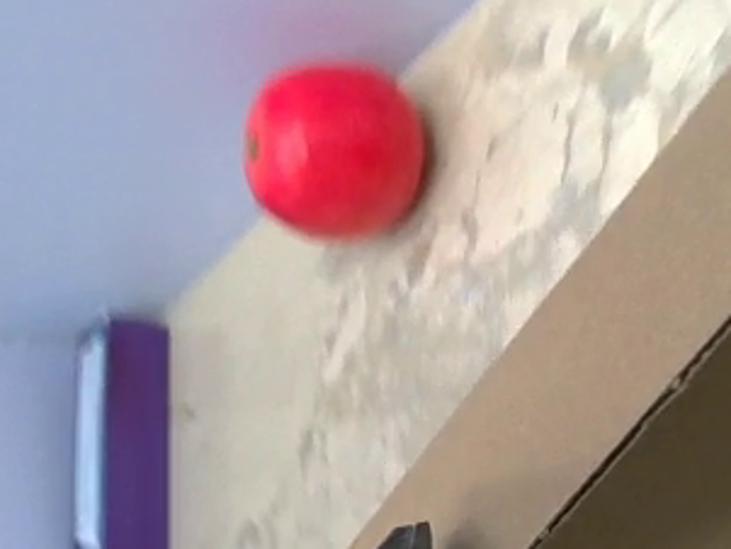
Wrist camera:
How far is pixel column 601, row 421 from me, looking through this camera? 0.108 m
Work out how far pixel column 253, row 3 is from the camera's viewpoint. 0.423 m
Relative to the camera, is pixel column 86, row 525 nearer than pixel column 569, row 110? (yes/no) no
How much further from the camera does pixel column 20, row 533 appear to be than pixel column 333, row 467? 0.132 m
